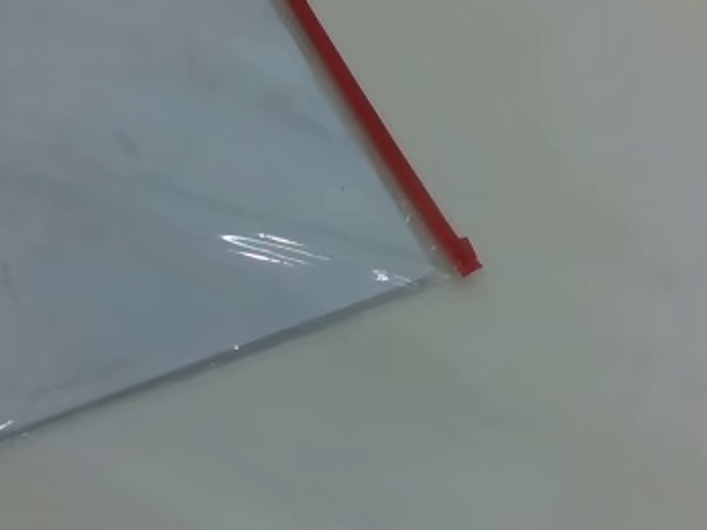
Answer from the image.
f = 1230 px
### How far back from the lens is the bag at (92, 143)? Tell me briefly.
About 0.56 metres from the camera.

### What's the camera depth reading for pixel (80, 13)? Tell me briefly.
The depth is 0.60 metres.

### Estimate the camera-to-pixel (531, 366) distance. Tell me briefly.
0.54 metres or so.

